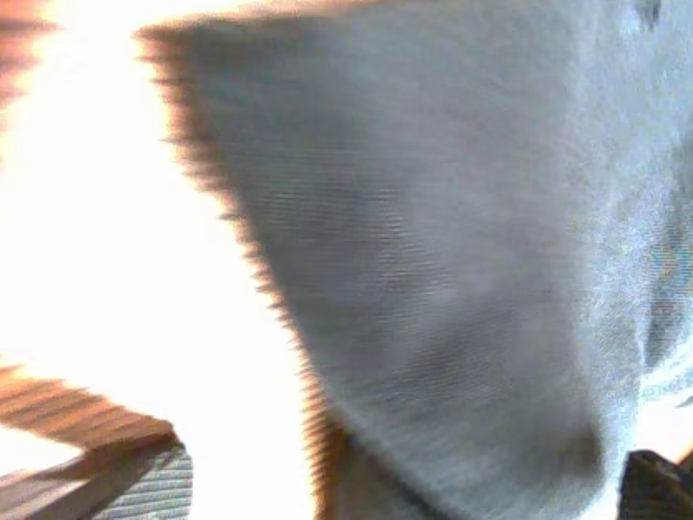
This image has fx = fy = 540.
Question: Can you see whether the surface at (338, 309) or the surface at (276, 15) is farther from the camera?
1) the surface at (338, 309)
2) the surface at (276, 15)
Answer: 1)

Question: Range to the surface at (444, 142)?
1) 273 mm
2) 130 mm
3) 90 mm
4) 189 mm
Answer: 3)

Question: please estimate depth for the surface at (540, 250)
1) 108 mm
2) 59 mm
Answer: 1)

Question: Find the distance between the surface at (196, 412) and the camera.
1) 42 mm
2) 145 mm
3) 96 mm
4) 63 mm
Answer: 3)

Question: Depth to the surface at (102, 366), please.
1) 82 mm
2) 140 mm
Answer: 1)

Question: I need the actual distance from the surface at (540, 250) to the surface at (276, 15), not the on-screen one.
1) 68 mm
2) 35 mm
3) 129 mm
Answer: 1)

